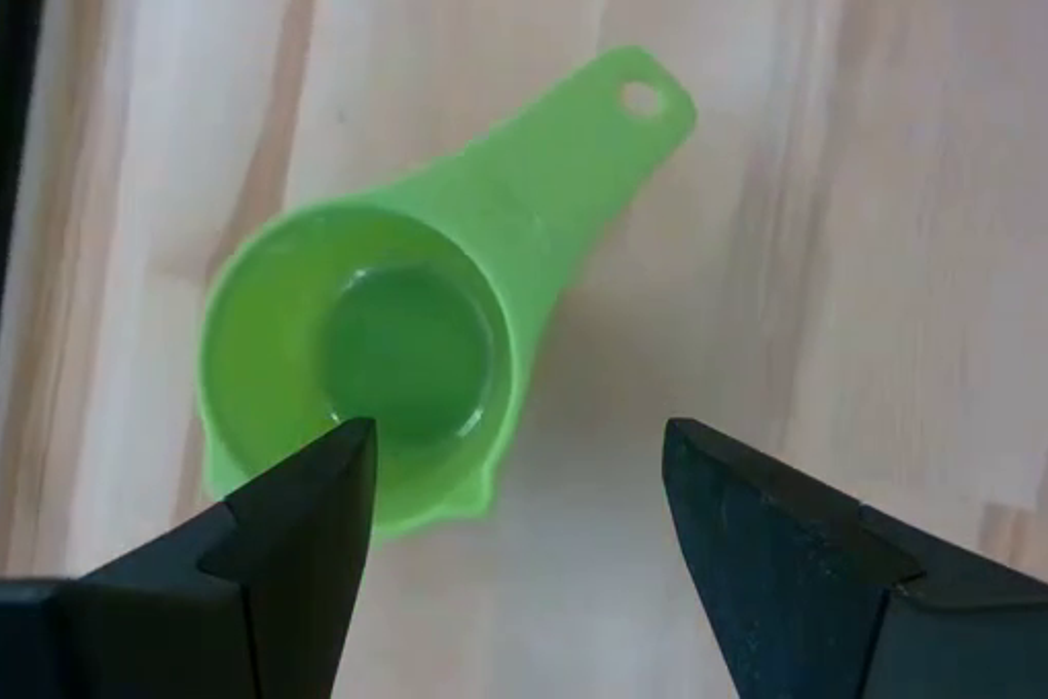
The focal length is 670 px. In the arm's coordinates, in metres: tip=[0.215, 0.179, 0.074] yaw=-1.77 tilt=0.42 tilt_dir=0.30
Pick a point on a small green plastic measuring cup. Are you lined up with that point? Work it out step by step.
Small green plastic measuring cup: pixel (372, 371)
Spot straight below the gripper: (566, 404)
Error right in the image ≈ -0.057 m
Error up in the image ≈ 0.010 m
Image right, in the arm's axes = (cos(yaw), sin(yaw)) = (cos(-1.77), sin(-1.77)) = (-0.198, -0.980)
Image up, in the arm's axes = (-sin(yaw), cos(yaw)) = (0.980, -0.198)
Move = error right × image right + error up × image up = -0.057 × (-0.198, -0.980) + 0.010 × (0.980, -0.198) = (0.021, 0.054) m
Target = tip + move = (0.215, 0.179) + (0.021, 0.054) = (0.236, 0.233) m
Distance to move = √(0.021² + 0.054²) = 0.058 m
Lined up (within 0.02 m)? 0.058 ≥ 0.02, so no
